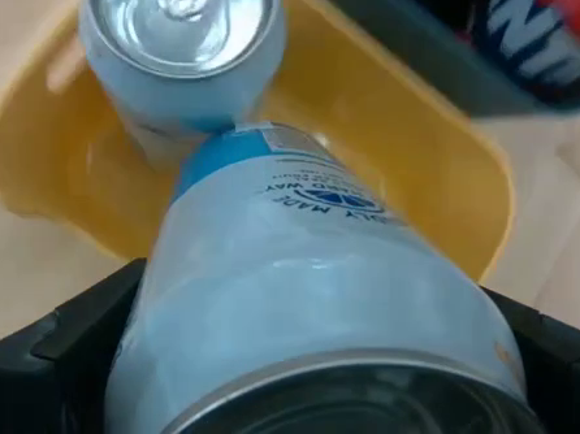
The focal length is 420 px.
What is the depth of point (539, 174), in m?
0.284
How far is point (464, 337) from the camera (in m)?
0.063
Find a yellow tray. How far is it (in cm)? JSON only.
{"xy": [66, 173], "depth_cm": 22.3}
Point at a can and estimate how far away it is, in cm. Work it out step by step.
Pixel: (182, 24)
Endpoints: (90, 64), (278, 64)
Size in pixels = 278 - 90 = 188 px
Actual size: about 5.7 cm
Depth = focal length * actual size / size in pixels = 420 * 5.7 / 188 = 12.7 cm
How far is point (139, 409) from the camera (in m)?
0.062
